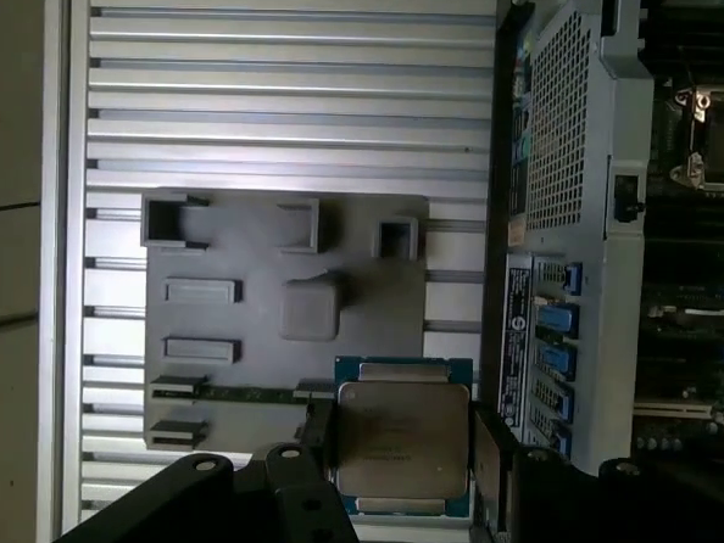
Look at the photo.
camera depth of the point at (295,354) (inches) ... 15
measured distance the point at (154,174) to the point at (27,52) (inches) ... 46
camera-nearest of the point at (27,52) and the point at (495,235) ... point at (495,235)
